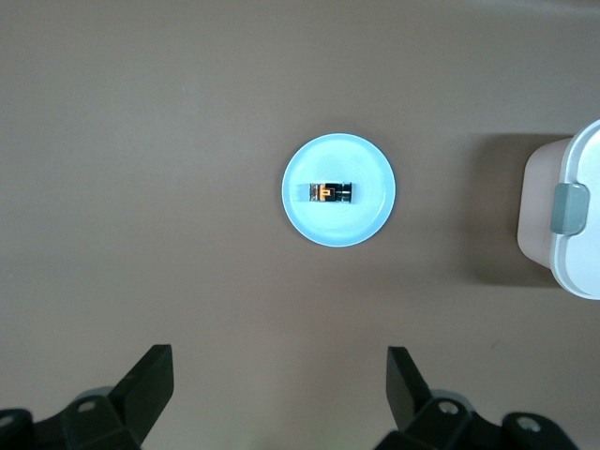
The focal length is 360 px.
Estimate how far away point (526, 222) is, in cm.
58.4
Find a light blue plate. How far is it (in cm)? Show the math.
Position in the image: (334, 158)
Edge pixels: (282, 190), (395, 190)
Apparent size = 395 − 282 = 113 px
Physical size ≈ 18.6 cm
Depth = focal length × physical size ÷ apparent size = 360 × 18.6 ÷ 113 = 59.3 cm
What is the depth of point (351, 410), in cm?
67.5
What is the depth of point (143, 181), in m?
0.623
